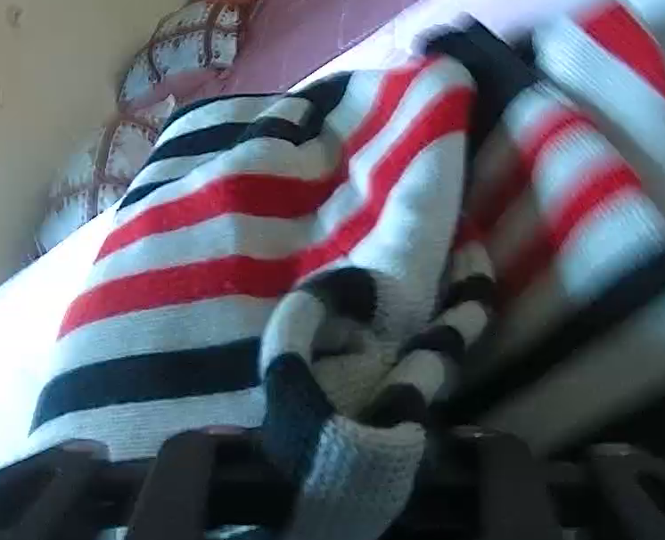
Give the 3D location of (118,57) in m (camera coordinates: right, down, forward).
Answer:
(-0.668, -0.655, 1.932)

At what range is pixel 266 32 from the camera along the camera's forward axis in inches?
67.05

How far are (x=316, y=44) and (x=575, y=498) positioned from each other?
56.08 inches

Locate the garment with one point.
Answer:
[273,248]

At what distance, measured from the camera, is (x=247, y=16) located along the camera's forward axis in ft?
5.807

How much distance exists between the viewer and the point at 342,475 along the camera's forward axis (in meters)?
0.089

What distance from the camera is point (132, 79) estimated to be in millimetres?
1822

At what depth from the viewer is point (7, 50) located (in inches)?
61.07

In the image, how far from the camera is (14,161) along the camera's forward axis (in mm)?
1463

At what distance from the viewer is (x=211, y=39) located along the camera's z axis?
167.9cm

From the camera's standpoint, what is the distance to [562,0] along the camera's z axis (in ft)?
1.027

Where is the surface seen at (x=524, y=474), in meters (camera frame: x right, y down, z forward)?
(0.026, 0.027, 0.084)
